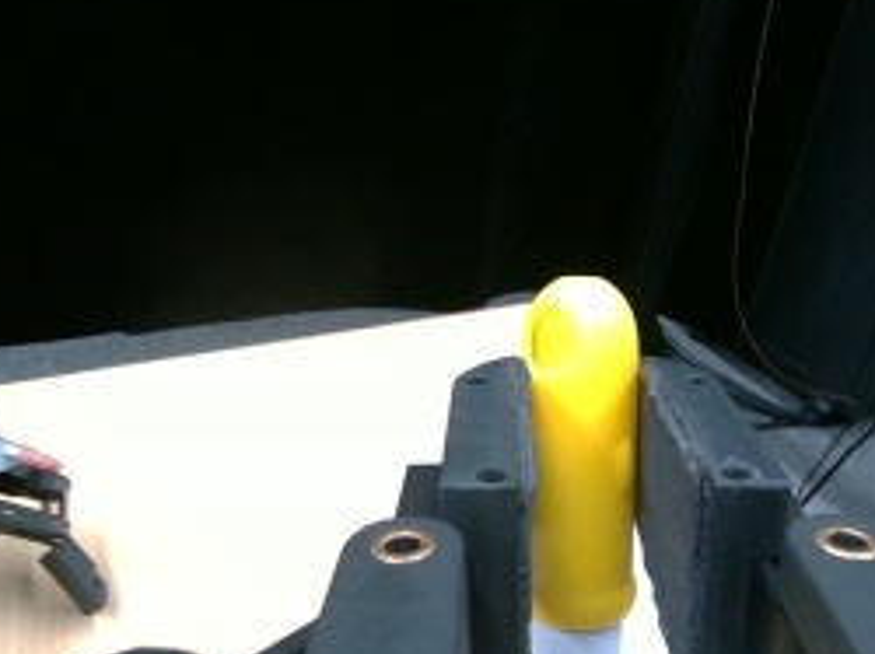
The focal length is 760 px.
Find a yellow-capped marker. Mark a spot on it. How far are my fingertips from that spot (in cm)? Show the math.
Where the fingertips would meet: at (576, 412), depth ≈ 11.2 cm
Yellow-capped marker: at (582, 358), depth ≈ 9.7 cm
Forward = object depth - fingertip depth = 9.7 - 11.2 = -1.5 cm
Right of the fingertips ≈ 0.0 cm
Down from the fingertips ≈ -0.8 cm
Distance = √(forward² + right² + down²) = √((-1.5)² + 0.0² + (-0.8)²) = 1.7 cm
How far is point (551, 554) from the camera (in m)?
0.101
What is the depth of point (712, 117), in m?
1.547
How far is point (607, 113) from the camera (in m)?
1.525
